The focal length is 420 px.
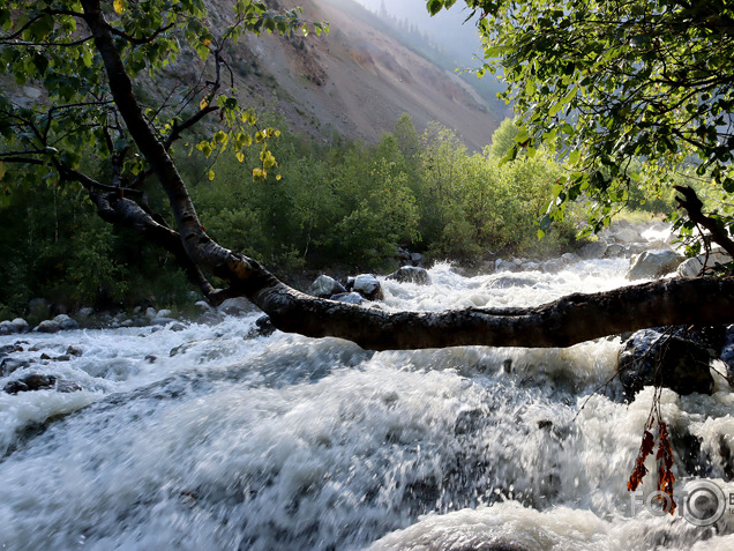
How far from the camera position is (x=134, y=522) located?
319cm

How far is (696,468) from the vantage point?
3301mm

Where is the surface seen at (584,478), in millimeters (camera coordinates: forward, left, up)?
(3394, -1818, -1695)

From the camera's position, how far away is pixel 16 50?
212 cm

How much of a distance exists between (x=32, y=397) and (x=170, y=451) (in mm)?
2522

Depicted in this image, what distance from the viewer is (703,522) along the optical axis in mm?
2658

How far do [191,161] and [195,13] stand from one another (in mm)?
17908

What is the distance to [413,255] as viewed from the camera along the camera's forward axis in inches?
769

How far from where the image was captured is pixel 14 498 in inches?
136

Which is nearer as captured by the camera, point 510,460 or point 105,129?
point 105,129

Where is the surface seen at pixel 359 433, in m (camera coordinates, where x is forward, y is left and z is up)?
(4.07, 0.07, -1.55)

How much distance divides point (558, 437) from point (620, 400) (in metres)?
1.03

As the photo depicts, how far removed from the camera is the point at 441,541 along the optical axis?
266 centimetres

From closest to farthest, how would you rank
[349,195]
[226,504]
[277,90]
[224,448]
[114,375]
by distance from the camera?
[226,504], [224,448], [114,375], [349,195], [277,90]

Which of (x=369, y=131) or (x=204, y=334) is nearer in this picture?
(x=204, y=334)

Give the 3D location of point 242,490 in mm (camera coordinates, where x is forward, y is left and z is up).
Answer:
(3441, 1009, -1755)

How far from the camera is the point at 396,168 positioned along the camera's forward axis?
2114cm

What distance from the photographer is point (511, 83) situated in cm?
353

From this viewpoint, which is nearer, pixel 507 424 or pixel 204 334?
pixel 507 424

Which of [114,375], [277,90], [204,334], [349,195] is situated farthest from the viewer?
[277,90]

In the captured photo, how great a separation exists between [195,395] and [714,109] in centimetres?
557

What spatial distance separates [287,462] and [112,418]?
2.40 meters

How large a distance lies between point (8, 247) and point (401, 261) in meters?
13.1
